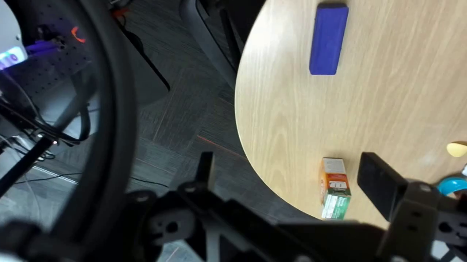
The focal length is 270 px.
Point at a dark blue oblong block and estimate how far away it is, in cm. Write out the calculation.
Location: (328, 39)
Edges: (312, 36), (342, 41)
Apparent size = √((342 - 312)² + (41 - 36)²) = 30 px
True size ≈ 5.5 cm
Depth = focal length · true size / apparent size = 270 · 5.5 / 30 = 49.5 cm
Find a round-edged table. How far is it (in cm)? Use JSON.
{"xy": [277, 109], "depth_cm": 61.8}
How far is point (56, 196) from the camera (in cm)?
225.6
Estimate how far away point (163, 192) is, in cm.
206.1
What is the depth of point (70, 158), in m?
1.935
